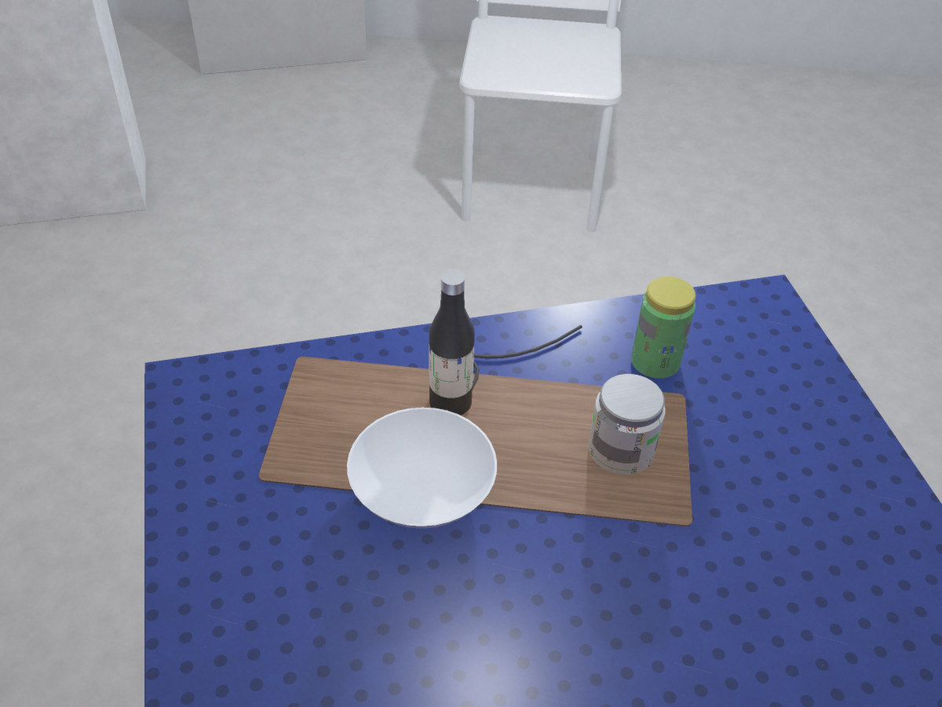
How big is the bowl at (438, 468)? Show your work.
Physical span: about 18.9 cm
Edge pixels: (347, 468), (496, 468)
Span in pixels = 496 - 347 = 149 px
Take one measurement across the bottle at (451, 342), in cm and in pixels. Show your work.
Physical span: about 5.7 cm
Edge pixels: (429, 342), (473, 342)
Span in pixels = 473 - 429 = 44 px
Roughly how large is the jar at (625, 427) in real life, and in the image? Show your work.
Physical span: about 13.0 cm
Edge pixels: (614, 472), (638, 376)
Span in pixels = sqrt((638 - 614)^2 + (472 - 376)^2) = 99 px
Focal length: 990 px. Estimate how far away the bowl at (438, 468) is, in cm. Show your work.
Depth = focal length * physical span / span in pixels = 990 * 18.9 / 149 = 125.6 cm
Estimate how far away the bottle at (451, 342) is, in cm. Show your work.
Depth = focal length * physical span / span in pixels = 990 * 5.7 / 44 = 128.2 cm
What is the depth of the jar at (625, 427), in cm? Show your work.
Depth = focal length * physical span / span in pixels = 990 * 13.0 / 99 = 130.0 cm
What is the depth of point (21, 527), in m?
2.18
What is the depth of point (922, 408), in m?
2.51
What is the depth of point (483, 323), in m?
1.51
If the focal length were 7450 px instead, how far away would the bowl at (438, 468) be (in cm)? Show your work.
Depth = focal length * physical span / span in pixels = 7450 * 18.9 / 149 = 945.0 cm
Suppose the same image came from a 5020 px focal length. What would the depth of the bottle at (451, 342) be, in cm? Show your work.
Depth = focal length * physical span / span in pixels = 5020 * 5.7 / 44 = 650.3 cm
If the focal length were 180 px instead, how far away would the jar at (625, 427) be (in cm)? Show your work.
Depth = focal length * physical span / span in pixels = 180 * 13.0 / 99 = 23.6 cm
